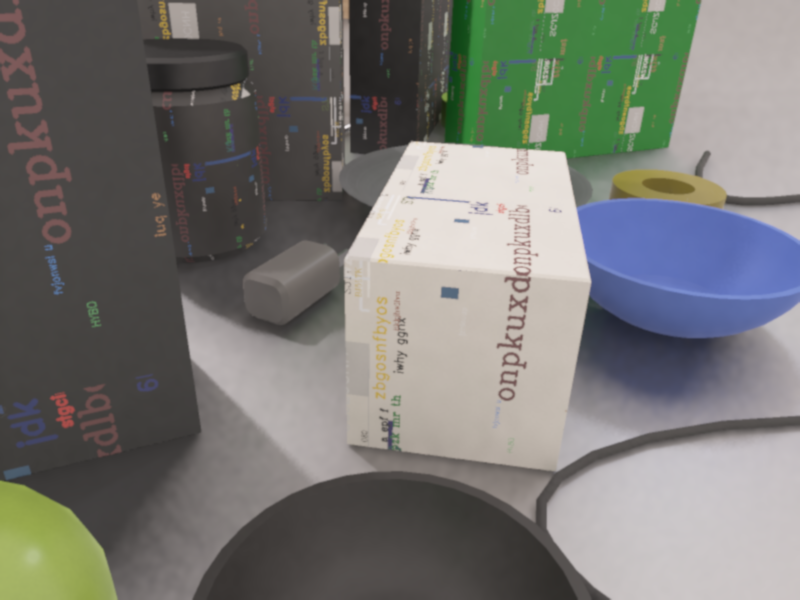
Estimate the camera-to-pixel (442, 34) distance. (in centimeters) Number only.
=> 58.0
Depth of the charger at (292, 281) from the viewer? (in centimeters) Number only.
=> 28.4
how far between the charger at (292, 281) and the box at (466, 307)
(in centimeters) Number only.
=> 11.4
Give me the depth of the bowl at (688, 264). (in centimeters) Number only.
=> 33.5
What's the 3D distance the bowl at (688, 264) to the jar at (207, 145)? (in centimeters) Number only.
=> 24.5
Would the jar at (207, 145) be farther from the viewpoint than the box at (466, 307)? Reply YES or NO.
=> YES
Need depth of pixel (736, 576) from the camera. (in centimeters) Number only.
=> 18.0
